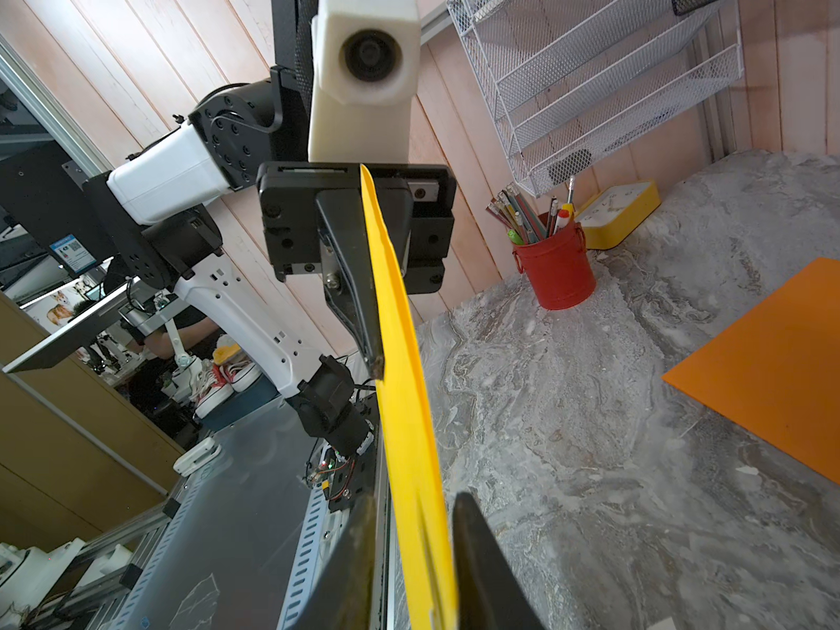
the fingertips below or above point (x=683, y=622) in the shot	above
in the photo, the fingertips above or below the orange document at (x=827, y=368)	below
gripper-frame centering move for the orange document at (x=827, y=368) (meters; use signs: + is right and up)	[0.35, -0.09]
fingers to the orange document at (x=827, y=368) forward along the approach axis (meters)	0.19
